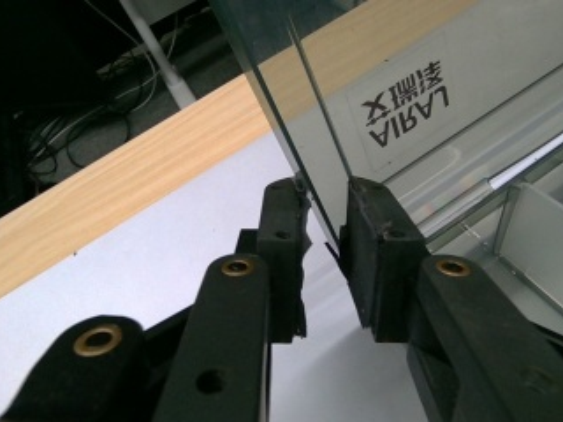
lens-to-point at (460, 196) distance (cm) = 9.8
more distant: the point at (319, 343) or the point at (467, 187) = point at (319, 343)
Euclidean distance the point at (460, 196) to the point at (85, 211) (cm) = 23.2
